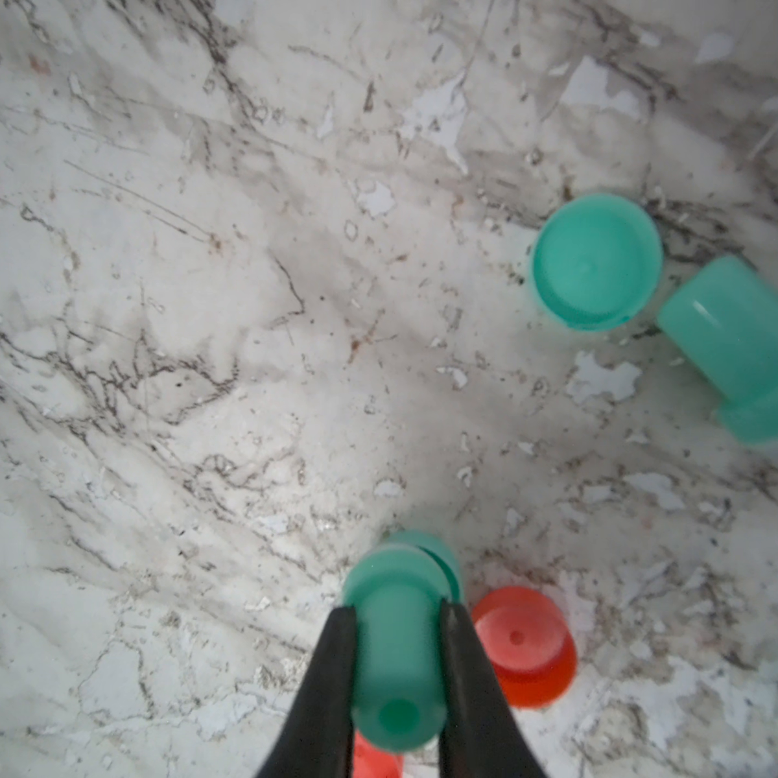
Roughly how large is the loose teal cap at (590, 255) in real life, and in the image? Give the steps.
Physical size ≈ 2.7 cm
Opposite edges: (551, 216), (642, 308)
Size in the image = √((642 − 551)² + (308 − 216)²) = 129 px
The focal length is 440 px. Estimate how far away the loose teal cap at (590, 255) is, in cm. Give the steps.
Distance from the camera = focal length × physical size / size in the image = 440 × 2.7 / 129 = 9.2 cm
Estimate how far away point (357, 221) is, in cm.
10.8
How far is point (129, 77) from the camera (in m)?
0.113
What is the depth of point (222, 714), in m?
0.134
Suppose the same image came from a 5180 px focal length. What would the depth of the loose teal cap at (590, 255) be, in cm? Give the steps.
Distance from the camera = focal length × physical size / size in the image = 5180 × 2.7 / 129 = 108.4 cm
